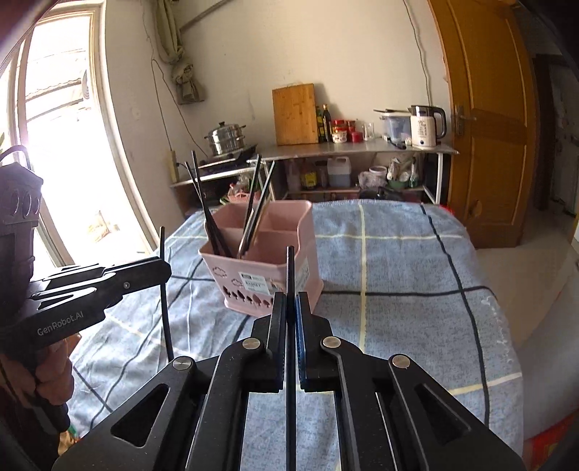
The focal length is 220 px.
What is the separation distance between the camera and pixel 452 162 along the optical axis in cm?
96.9

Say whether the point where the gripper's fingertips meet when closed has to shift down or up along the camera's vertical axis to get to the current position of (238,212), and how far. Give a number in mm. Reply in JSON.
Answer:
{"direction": "up", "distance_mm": 84}

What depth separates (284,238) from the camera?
26.9cm

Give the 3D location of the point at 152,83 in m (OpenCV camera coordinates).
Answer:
(-0.951, -1.118, 1.034)

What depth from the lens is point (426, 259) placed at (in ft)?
1.084

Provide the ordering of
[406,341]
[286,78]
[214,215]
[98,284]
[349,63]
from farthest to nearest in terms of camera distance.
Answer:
[286,78] → [349,63] → [214,215] → [406,341] → [98,284]

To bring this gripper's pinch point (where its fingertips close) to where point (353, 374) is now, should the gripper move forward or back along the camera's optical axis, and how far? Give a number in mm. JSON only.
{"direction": "back", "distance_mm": 69}

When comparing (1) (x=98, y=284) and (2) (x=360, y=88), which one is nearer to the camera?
(1) (x=98, y=284)

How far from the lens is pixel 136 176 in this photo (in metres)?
1.132

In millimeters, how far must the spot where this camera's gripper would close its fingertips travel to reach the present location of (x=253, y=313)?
207

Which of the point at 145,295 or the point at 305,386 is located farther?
the point at 145,295

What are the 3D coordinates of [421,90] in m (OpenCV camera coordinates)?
(0.902, -1.032, 1.037)

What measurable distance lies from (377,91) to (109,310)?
1723 mm

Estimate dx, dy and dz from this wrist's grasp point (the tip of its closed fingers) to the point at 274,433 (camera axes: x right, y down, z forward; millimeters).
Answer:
(-16, 161, 40)

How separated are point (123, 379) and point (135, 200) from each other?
1.327m

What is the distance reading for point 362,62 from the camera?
41.56 inches

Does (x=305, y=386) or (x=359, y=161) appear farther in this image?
(x=359, y=161)

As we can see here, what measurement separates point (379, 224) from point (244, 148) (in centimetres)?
119.1

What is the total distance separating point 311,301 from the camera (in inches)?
11.89

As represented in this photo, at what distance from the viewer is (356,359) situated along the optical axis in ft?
0.222

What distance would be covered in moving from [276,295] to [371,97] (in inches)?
61.90

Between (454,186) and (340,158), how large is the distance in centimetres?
77.2

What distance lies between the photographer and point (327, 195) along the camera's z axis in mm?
1582

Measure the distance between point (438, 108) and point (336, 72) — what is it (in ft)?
2.421

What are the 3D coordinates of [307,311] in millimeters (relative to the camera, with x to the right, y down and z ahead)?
(9, 31, 100)

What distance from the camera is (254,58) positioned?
3.931 feet

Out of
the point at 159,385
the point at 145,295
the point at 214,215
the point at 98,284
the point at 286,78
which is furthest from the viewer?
the point at 286,78
